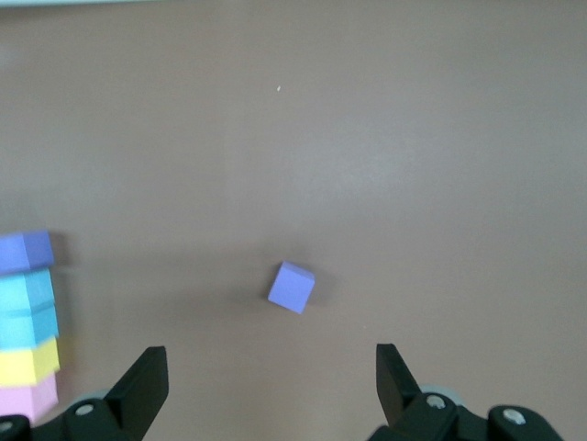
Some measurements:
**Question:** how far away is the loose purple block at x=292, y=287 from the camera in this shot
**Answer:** 58.5cm

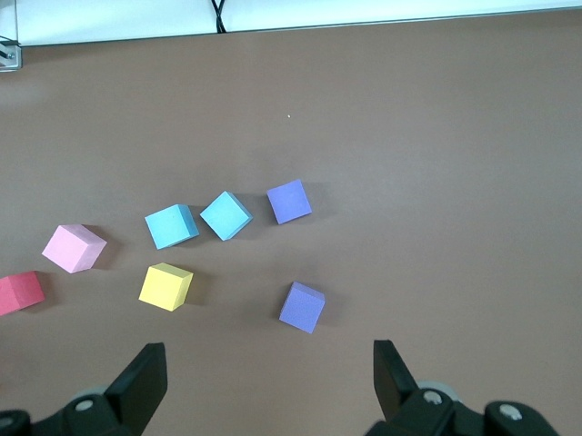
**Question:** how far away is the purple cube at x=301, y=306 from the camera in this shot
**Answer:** 59.2cm

